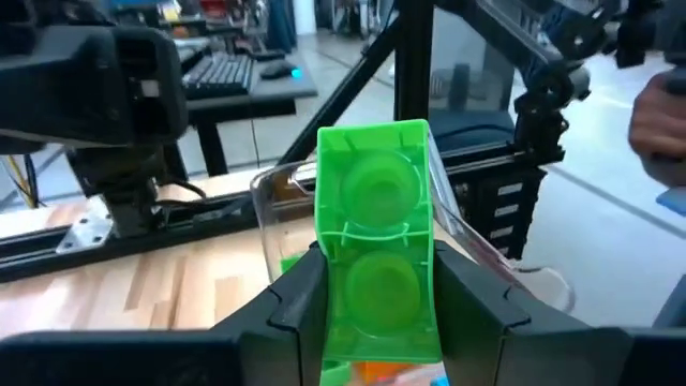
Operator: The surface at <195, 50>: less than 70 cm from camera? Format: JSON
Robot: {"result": false}
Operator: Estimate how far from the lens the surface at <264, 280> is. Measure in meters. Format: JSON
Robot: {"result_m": 0.367}
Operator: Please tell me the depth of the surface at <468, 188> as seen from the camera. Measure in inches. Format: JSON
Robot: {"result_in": 20.9}
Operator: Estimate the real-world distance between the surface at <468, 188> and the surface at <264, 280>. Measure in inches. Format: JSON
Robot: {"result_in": 13.2}
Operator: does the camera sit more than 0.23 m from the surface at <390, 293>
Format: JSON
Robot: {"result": false}
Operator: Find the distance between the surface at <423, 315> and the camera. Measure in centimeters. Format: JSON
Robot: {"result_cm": 9.4}
